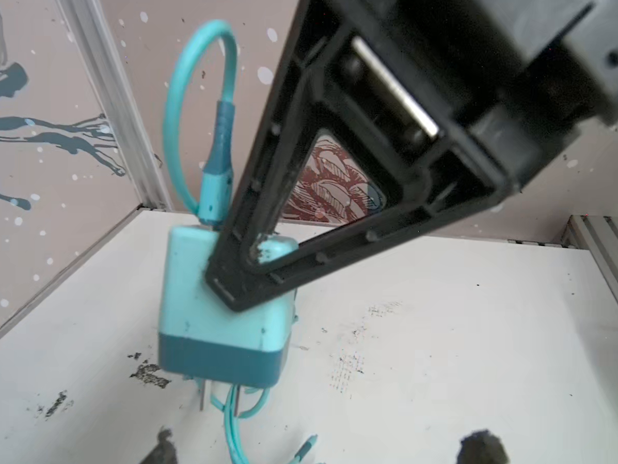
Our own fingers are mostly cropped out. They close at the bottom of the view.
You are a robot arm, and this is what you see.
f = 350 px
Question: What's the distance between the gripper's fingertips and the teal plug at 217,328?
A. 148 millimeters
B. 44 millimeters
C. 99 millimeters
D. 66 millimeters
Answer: B.

